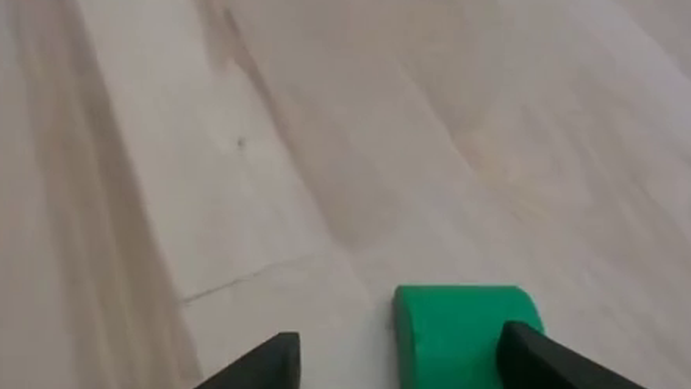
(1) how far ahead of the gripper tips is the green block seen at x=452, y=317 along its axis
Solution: 0.005 m
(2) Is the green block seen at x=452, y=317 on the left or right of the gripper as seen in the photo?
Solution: right
